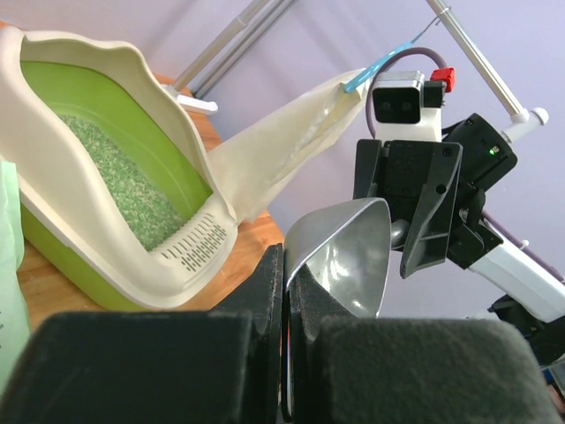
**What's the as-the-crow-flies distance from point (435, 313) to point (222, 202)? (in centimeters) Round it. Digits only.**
61

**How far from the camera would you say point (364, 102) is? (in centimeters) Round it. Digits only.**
50

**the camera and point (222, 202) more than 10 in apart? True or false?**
true

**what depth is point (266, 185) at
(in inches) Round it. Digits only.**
22

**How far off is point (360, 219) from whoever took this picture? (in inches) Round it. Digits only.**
7

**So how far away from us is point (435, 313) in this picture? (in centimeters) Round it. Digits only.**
84

